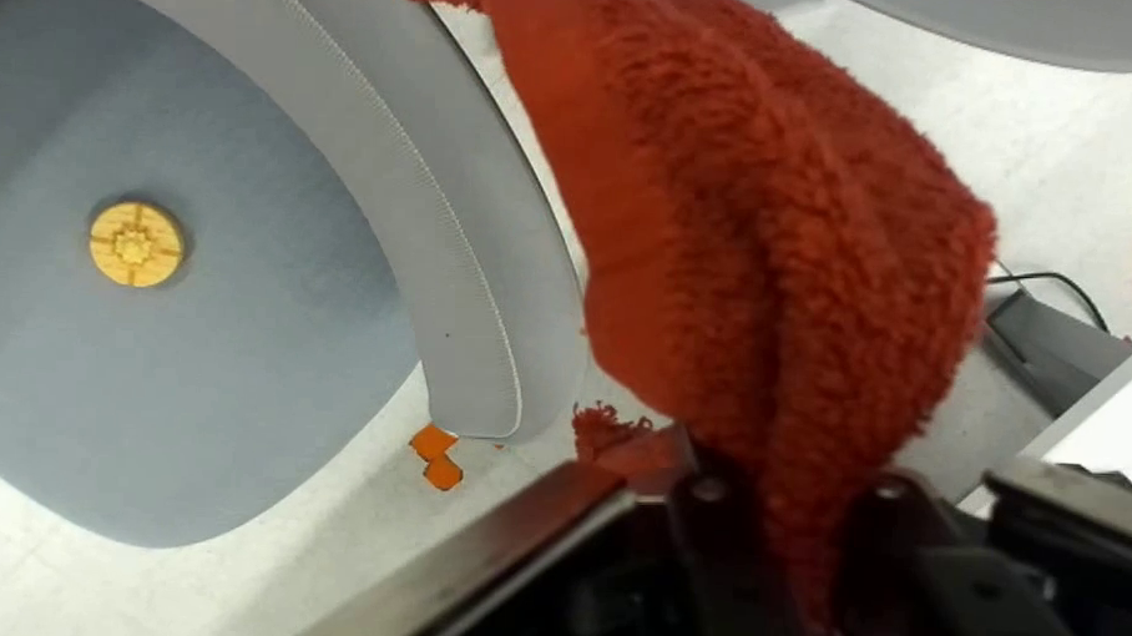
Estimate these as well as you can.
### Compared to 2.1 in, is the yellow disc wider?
Yes

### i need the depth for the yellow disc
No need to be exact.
It's 30 in away.

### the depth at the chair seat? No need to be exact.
Approximately 32 in.

